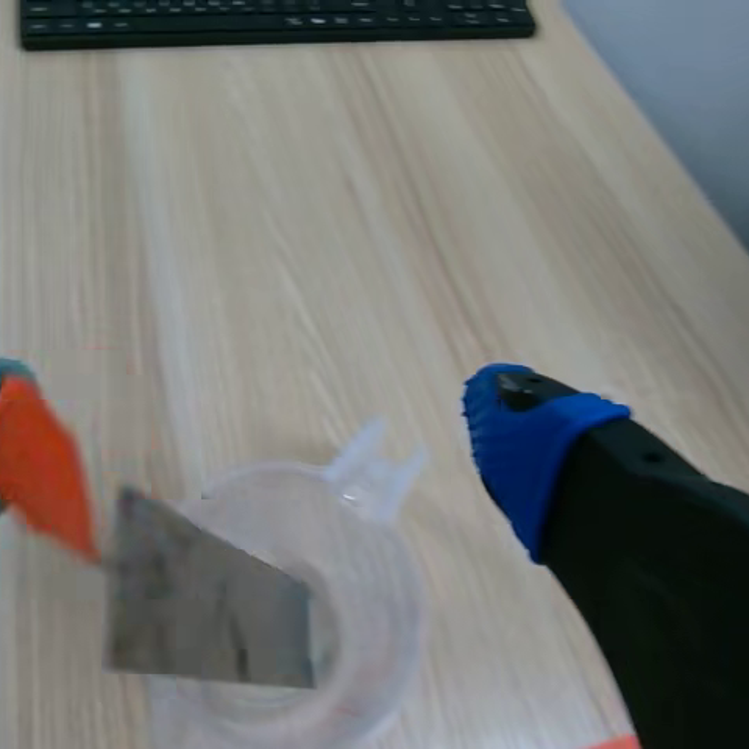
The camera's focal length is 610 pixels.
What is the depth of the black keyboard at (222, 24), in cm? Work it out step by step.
True size ≈ 40.6 cm
Edge pixels: (21, 24), (534, 24)
Size in pixels = 534 − 21 = 513 px
Depth = focal length × true size ÷ size in pixels = 610 × 40.6 ÷ 513 = 48.3 cm
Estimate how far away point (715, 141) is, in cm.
63.9
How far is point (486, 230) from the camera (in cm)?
40.0
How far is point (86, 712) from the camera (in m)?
0.25
